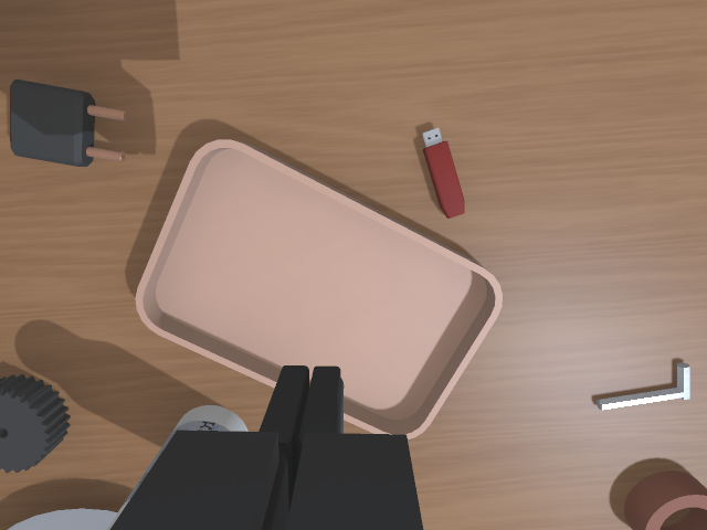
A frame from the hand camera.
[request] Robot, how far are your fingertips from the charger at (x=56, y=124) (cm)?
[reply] 18.5 centimetres.
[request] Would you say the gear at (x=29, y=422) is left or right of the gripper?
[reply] Should be left.
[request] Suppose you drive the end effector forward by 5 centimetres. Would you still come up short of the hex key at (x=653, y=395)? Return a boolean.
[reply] true
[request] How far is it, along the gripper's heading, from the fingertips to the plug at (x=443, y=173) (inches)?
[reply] 4.7 inches from the fingertips.
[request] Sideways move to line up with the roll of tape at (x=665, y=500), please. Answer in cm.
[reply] About 18.0 centimetres to the right.
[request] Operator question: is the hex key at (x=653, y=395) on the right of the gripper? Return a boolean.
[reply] true
